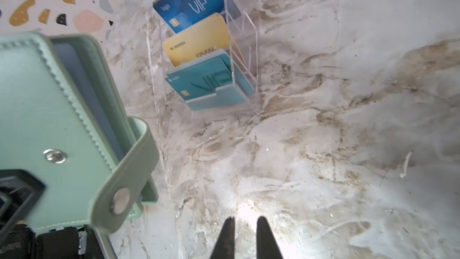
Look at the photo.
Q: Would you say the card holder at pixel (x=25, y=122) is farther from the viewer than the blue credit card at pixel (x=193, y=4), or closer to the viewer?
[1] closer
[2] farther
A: 1
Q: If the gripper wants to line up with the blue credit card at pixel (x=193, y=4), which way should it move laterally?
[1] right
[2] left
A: 2
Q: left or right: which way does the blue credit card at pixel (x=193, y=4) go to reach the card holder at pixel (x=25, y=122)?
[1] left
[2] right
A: 1
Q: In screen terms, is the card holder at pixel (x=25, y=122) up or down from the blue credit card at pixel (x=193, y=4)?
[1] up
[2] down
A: 2
